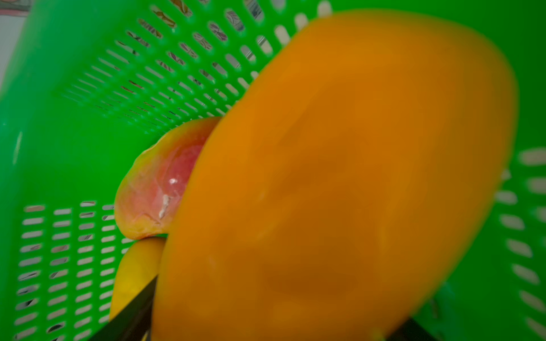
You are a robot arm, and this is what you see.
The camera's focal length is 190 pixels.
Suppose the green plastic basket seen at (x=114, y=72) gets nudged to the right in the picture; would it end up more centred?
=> Yes
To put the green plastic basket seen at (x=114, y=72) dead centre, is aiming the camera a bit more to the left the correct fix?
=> Yes
